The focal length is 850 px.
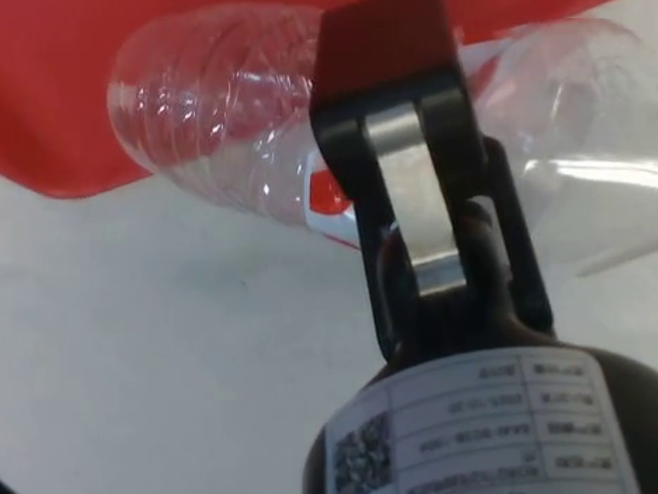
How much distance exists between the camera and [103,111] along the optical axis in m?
0.426

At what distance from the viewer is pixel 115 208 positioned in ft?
1.546

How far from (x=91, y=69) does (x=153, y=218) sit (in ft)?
0.313

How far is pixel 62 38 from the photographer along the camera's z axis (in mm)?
401

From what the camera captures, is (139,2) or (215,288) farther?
(215,288)

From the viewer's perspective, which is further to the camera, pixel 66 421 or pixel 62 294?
pixel 66 421

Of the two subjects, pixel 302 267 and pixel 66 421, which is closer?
pixel 302 267

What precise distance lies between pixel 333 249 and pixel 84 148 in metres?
0.144

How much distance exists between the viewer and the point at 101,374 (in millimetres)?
568

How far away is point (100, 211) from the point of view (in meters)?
0.473

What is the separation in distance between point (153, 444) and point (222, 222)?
22.2 centimetres

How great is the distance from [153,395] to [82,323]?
0.252 ft

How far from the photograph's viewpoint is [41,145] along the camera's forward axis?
0.437m

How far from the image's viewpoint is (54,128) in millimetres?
436

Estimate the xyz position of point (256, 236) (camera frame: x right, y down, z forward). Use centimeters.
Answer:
(-4.1, -0.6, 47.7)

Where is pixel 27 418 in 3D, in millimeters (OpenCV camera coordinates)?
(-212, 121, 607)

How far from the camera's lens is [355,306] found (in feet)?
1.669
